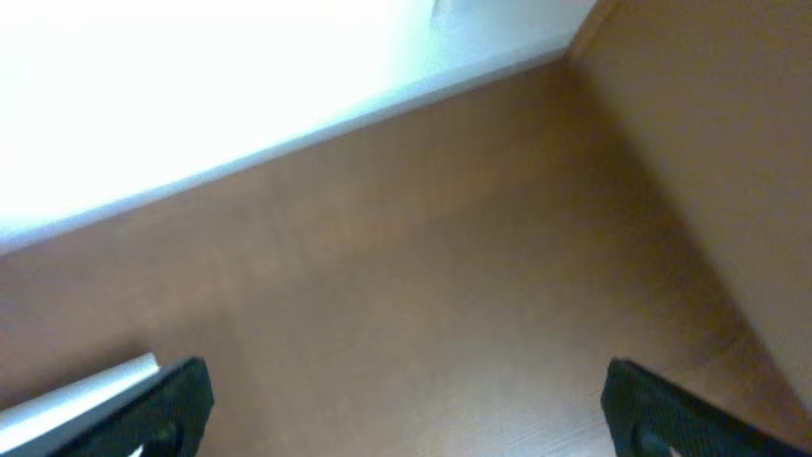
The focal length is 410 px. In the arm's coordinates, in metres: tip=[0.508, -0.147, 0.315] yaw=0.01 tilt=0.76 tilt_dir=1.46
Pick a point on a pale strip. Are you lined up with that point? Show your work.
Pale strip: at (76, 394)
Where the gripper would land, going straight down: (363, 368)
Error right in the image ≈ -0.238 m
Error up in the image ≈ -0.024 m
Image right, in the arm's axes = (cos(yaw), sin(yaw)) = (cos(0.01), sin(0.01)) = (1.000, 0.010)
Image up, in the arm's axes = (-sin(yaw), cos(yaw)) = (-0.010, 1.000)
Move = error right · image right + error up · image up = -0.238 · (1.000, 0.010) + (-0.024) · (-0.010, 1.000) = (-0.238, -0.026) m
New position = tip + move = (0.508, -0.147) + (-0.238, -0.026) = (0.270, -0.173) m
Length of the move = √((-0.238)² + (-0.026)²) = 0.239 m
Lined up (within 0.02 m)? 0.239 ≥ 0.02, so no
